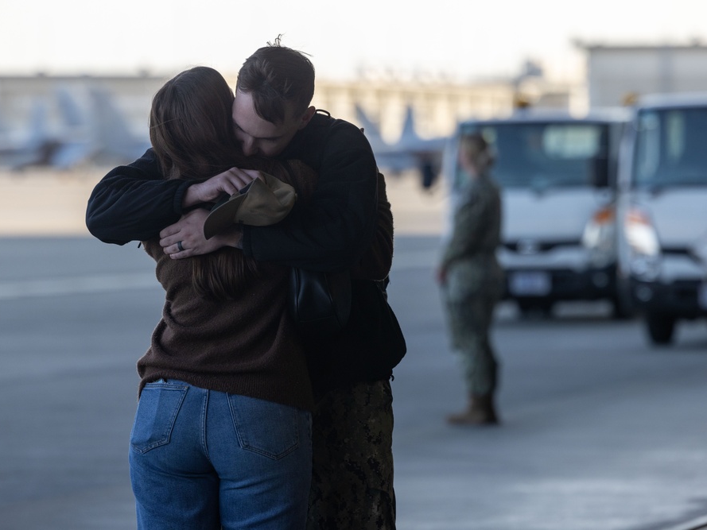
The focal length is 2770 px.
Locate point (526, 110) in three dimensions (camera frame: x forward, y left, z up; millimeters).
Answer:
(33786, -2115, 1892)

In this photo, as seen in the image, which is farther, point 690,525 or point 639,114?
point 639,114

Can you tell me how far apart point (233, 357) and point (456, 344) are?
37.2 ft

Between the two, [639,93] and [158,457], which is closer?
[158,457]

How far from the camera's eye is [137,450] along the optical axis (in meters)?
5.80

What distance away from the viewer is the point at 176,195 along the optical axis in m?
5.79

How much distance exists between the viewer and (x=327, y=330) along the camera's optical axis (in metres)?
5.86

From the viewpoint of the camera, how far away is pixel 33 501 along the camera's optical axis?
1308 cm

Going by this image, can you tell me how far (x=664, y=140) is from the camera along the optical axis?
26.3 meters

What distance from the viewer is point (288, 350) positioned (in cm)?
578

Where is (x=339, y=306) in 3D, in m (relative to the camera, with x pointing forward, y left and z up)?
(5.89, 0.03, -0.09)

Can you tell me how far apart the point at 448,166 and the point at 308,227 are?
26.8 meters

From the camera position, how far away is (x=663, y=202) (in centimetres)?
2521

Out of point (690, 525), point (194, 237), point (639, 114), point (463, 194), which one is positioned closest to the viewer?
point (194, 237)

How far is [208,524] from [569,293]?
2467cm

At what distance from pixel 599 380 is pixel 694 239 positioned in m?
3.58

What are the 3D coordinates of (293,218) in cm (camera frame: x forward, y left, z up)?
(578, 13, 10)

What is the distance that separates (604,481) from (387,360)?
7.52 m

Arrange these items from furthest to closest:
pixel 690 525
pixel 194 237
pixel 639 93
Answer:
pixel 639 93 > pixel 690 525 > pixel 194 237

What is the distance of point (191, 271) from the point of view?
18.9 ft

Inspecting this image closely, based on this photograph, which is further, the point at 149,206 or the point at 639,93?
the point at 639,93

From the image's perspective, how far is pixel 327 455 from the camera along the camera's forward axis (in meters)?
6.47

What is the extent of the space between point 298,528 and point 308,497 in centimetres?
15
